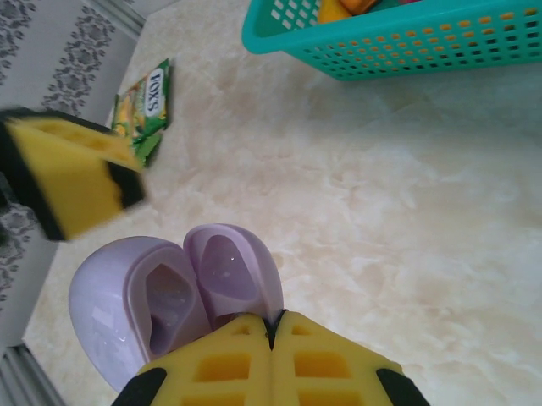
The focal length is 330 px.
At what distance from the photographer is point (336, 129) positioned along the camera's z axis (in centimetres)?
32.6

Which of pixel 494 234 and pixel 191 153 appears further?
pixel 191 153

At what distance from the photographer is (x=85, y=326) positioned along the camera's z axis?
2.96 inches

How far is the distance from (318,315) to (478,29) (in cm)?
23.3

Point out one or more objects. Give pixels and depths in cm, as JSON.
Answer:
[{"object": "purple charging case", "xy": [161, 309], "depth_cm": 7.7}]

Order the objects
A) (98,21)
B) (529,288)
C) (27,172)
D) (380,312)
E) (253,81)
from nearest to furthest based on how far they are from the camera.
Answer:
(27,172)
(529,288)
(380,312)
(253,81)
(98,21)

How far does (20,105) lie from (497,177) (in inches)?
29.94

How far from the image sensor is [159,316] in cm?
7.6

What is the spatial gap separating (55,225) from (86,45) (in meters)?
0.710

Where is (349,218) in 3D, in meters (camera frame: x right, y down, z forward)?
(0.068, 0.011, 0.290)

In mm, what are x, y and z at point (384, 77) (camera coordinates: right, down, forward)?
(104, -118, 303)

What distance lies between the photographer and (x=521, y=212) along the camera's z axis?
216 millimetres

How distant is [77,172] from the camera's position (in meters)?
0.133

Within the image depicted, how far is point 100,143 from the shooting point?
0.138 m

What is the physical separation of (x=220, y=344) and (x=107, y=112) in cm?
78.9

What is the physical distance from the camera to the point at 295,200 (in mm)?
330

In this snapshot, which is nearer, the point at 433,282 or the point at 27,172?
the point at 27,172

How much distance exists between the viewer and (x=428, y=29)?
8.30 inches
